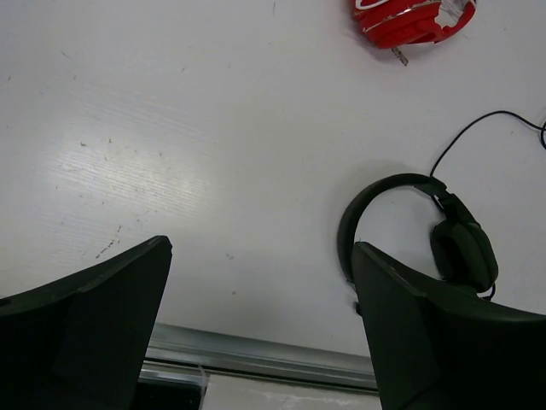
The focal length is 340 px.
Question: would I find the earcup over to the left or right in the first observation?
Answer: right

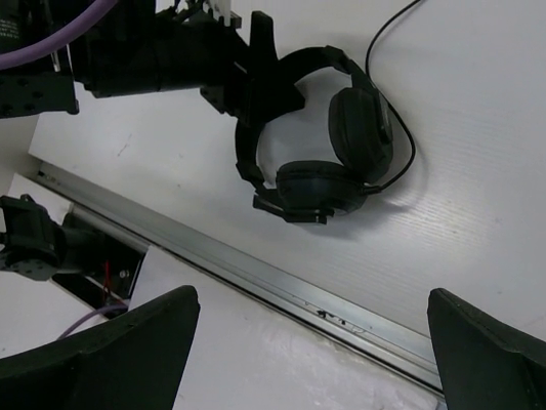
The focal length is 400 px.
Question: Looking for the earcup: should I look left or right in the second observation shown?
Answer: right

